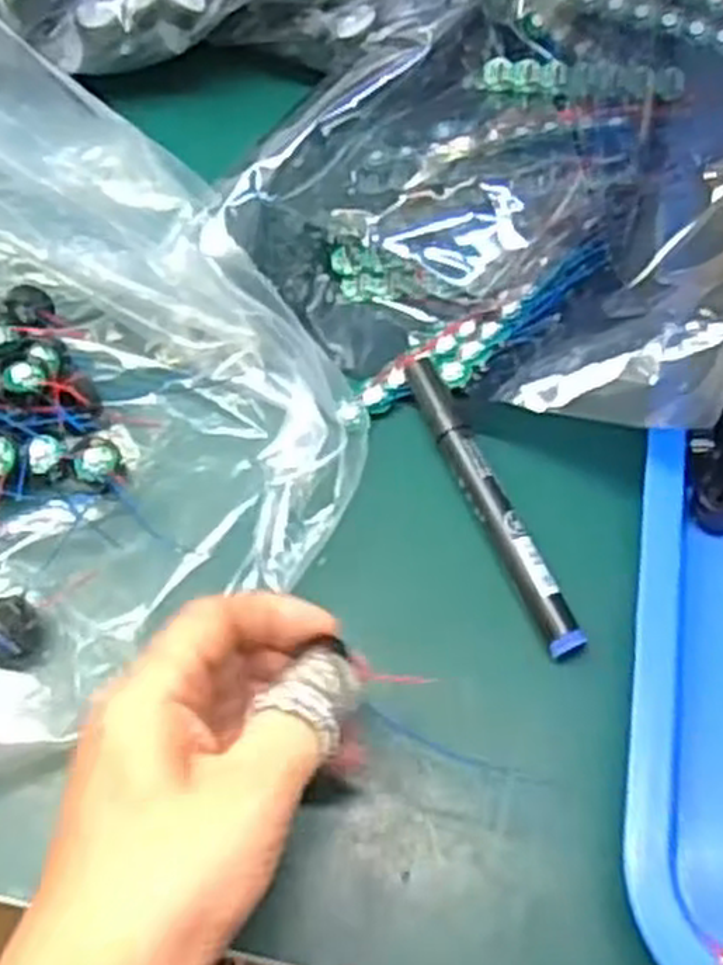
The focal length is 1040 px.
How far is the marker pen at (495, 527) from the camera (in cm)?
41.5
